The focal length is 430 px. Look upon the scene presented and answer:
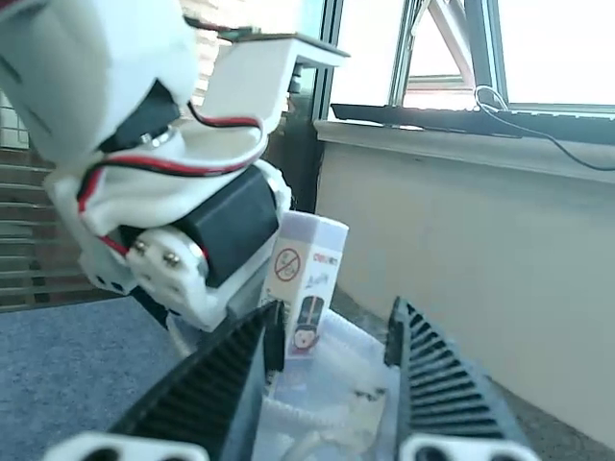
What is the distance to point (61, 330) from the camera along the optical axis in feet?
1.583

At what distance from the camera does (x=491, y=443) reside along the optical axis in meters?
0.076

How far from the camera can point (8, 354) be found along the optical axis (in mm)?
424

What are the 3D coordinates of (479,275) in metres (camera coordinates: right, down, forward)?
(0.183, 0.050, 0.496)

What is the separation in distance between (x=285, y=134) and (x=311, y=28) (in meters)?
0.174

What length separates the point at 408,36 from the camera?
0.798 m

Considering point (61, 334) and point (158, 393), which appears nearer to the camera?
point (158, 393)

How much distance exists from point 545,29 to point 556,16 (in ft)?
0.098

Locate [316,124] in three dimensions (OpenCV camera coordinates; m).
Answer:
(-0.003, -0.171, 0.692)

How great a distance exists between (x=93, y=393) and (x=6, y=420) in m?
0.067

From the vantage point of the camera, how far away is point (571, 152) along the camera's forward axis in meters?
0.385

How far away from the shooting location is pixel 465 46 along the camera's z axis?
40.46 inches

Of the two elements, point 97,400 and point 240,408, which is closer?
point 240,408

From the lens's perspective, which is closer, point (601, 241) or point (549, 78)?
point (601, 241)

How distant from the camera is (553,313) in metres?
0.433

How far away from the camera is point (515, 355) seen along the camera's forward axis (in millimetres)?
468

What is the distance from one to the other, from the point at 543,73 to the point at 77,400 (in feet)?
2.991
